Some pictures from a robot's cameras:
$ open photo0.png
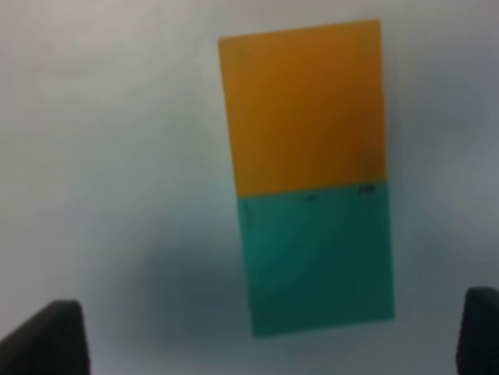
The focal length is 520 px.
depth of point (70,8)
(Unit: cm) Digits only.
15.5
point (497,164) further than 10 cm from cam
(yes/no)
yes
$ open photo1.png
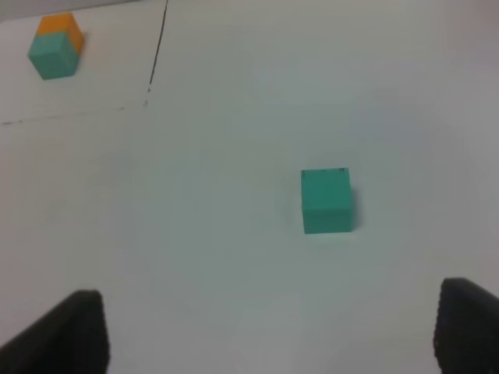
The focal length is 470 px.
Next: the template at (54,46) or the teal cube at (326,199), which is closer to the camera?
teal cube
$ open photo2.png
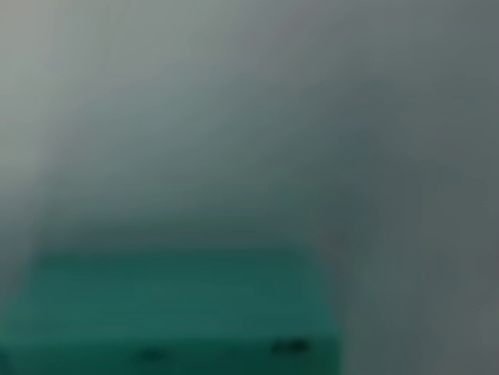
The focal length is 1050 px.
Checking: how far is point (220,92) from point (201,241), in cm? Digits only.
2.1
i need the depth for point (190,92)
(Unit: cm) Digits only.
14.3
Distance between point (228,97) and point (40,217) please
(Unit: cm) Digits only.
3.1
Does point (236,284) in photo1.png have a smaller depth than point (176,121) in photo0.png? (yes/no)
no
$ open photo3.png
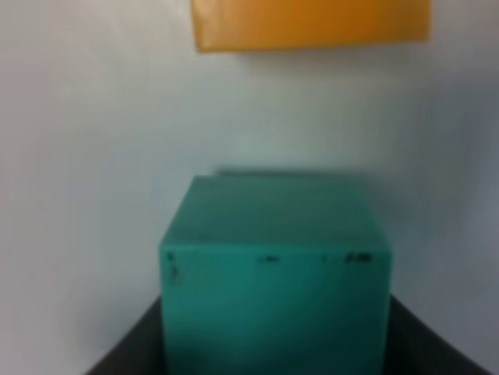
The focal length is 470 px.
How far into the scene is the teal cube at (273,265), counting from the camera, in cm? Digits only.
9.2
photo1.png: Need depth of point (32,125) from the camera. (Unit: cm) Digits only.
54.2
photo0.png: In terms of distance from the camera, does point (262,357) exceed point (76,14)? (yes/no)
yes
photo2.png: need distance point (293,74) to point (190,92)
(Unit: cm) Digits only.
1.4
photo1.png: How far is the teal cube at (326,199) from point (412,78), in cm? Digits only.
20.9
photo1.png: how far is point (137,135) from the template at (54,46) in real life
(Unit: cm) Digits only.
16.2
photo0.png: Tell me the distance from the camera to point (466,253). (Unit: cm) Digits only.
18.1
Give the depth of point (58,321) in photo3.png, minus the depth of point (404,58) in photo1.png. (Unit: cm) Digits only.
-39.2
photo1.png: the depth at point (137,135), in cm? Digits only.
51.0
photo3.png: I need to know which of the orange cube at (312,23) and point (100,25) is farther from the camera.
point (100,25)
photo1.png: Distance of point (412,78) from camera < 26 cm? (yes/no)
no
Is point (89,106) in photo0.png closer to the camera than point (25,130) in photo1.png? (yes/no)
yes
